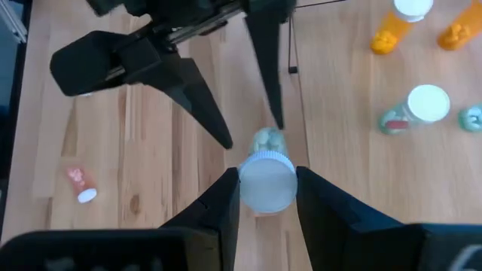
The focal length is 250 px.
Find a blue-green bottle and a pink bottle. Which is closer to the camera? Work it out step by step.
Blue-green bottle: pixel (265, 181), depth ≈ 10.1 cm
Pink bottle: pixel (79, 184), depth ≈ 41.5 cm
Compare the depths: 10.1 < 41.5
Closer to the camera: blue-green bottle
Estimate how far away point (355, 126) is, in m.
0.23
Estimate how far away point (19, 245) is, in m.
0.04
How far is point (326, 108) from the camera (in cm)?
23.5
